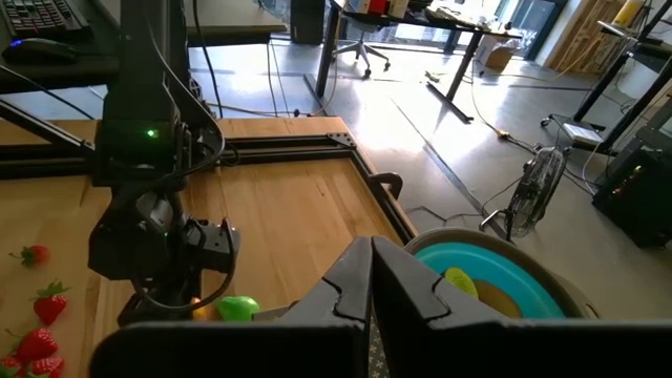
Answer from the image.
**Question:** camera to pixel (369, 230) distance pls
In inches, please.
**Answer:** about 26.2in

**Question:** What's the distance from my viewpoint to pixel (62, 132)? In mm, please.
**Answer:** about 557mm

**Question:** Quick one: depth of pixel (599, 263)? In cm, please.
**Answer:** about 209.7cm

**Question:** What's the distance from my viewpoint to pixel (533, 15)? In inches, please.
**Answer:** about 189.8in

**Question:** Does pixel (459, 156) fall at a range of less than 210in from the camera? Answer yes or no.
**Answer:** yes

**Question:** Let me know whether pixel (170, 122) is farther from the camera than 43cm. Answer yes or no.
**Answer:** no

